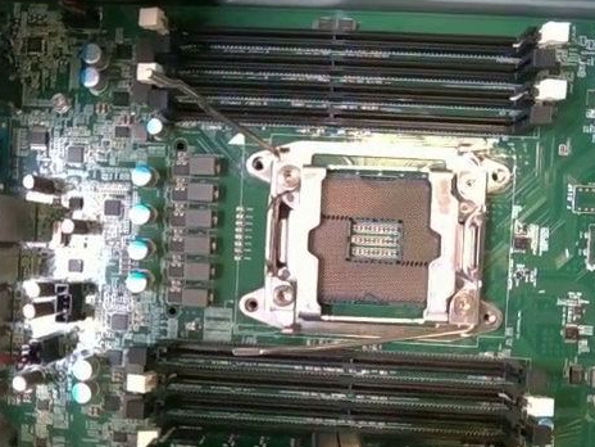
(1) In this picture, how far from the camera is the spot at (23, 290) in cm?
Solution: The spot at (23, 290) sits about 20.6 centimeters away.
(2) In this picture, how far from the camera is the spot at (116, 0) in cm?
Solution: The spot at (116, 0) sits about 21.0 centimeters away.
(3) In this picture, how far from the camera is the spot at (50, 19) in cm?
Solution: The spot at (50, 19) sits about 21.2 centimeters away.
